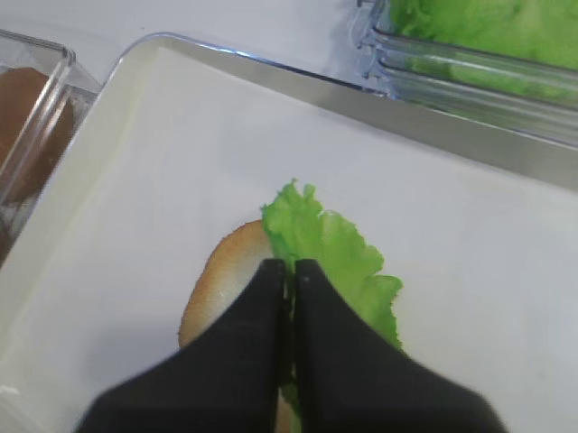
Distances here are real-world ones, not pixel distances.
Quick check: how far is pixel (247, 403) from pixel (443, 231)?
Best guess: 18.3 centimeters.
Quick check: how far is pixel (470, 32) from pixel (556, 286)?
Best guess: 12.1 centimeters.
Quick check: how far is pixel (40, 288) from pixel (136, 83)?
Best guess: 14.3 centimeters.
Work out how far pixel (470, 32) is from the camera's viewpoint.
20.4 centimeters from the camera.
